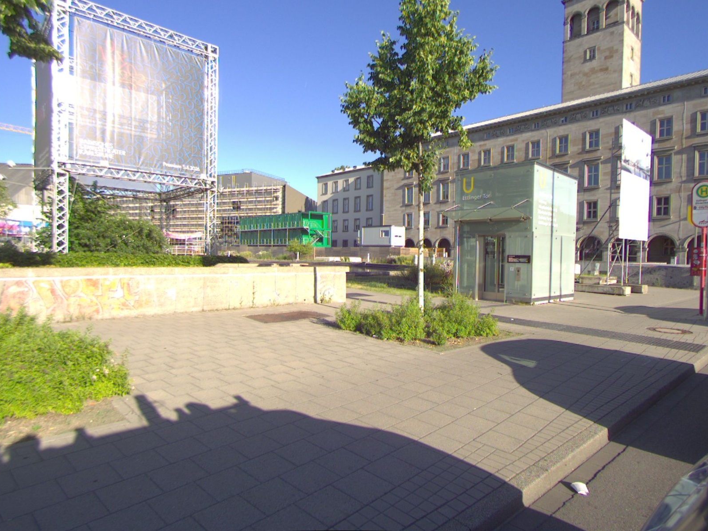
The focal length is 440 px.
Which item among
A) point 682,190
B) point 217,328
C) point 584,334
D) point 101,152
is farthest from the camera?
point 682,190

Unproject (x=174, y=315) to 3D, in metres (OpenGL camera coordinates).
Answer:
(-3.51, -0.94, -8.48)

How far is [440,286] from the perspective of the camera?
18178 millimetres

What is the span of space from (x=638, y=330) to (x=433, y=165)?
16.9ft

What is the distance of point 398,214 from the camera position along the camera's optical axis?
76108mm

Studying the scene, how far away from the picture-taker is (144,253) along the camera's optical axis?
552 inches

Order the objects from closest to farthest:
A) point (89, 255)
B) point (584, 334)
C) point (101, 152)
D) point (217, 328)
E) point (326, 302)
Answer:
point (217, 328) < point (584, 334) < point (326, 302) < point (89, 255) < point (101, 152)

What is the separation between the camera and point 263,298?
34.1ft

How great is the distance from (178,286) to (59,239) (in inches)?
279

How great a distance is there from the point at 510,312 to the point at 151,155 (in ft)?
40.5

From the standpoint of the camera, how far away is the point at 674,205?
157 ft

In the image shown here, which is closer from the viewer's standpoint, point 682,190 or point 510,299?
point 510,299

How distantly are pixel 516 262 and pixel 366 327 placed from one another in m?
7.77

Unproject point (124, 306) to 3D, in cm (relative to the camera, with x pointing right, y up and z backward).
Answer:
(-439, -75, -831)

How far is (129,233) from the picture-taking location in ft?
48.7

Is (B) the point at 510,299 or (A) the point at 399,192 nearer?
(B) the point at 510,299

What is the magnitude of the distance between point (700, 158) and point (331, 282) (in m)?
51.3

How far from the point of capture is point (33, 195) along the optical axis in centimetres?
1647

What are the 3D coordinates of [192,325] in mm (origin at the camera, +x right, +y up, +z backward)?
(-2794, -1004, -7531)

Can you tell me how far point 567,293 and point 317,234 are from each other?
65.3m

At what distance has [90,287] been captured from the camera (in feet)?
25.9

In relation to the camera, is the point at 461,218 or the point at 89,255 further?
the point at 461,218

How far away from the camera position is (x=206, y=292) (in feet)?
31.0
